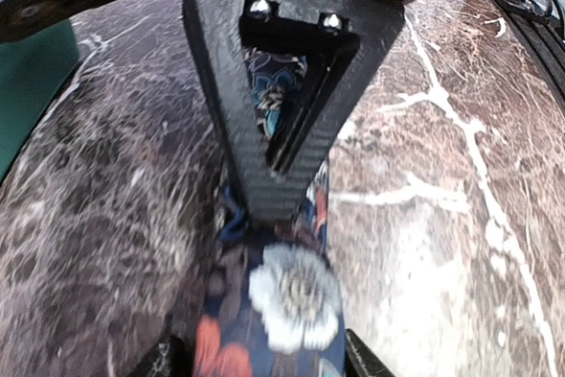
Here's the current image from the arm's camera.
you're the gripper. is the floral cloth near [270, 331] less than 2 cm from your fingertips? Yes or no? no
